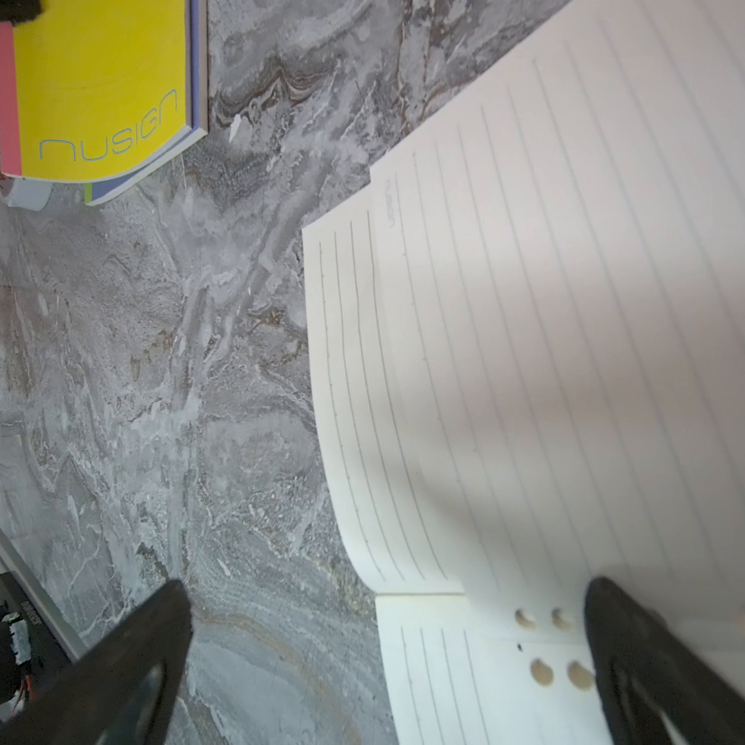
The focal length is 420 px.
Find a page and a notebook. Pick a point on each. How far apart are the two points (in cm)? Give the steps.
Page: at (392, 536), depth ≈ 14.9 cm
Notebook: at (660, 298), depth ≈ 9.4 cm
Offset in the image plane ≈ 9.3 cm
Depth offset = 14.9 - 9.4 = 5.5 cm
Distance = √(offset in the image plane² + depth offset²) = √(9.3² + 5.5²) = 10.8 cm
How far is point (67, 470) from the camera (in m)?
0.344
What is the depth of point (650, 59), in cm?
9.9
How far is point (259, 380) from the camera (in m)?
0.198
